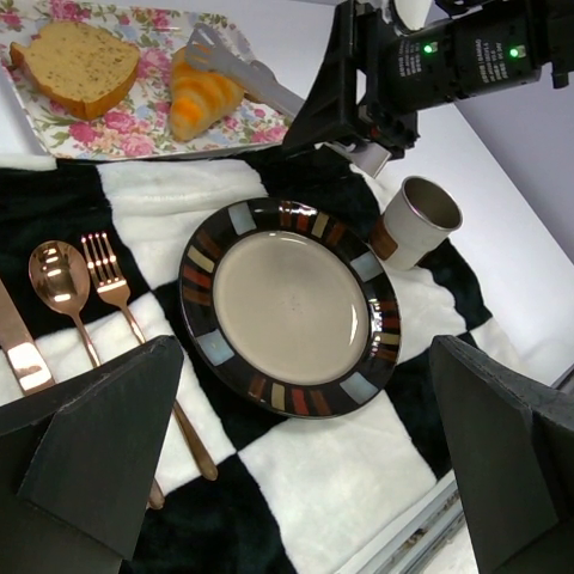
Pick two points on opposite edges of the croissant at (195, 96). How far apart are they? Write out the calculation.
Actual size ≈ 7.7 cm
Edges: (172, 132), (211, 72)
Size in pixels = √((211 − 172)² + (132 − 72)²) = 72 px
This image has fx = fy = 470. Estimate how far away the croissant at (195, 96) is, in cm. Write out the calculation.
Distance from the camera = focal length × actual size ÷ size in pixels = 470 × 7.7 ÷ 72 = 50.3 cm
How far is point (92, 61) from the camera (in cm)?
44.9
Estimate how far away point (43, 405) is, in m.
0.087
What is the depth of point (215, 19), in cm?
60.1
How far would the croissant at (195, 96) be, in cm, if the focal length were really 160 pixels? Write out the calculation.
Distance from the camera = focal length × actual size ÷ size in pixels = 160 × 7.7 ÷ 72 = 17.1 cm
